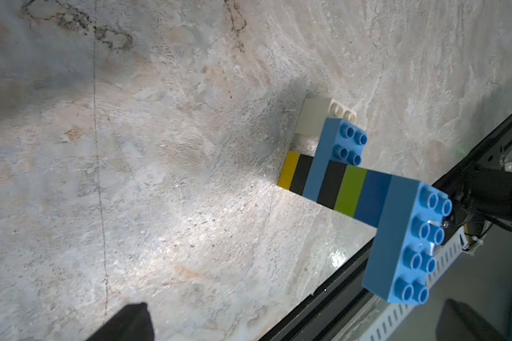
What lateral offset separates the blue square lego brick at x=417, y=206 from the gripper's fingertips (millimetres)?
right: 67 millimetres
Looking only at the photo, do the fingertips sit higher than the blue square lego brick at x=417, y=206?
no
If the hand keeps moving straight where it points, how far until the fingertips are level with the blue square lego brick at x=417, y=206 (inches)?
roughly 2.7 inches
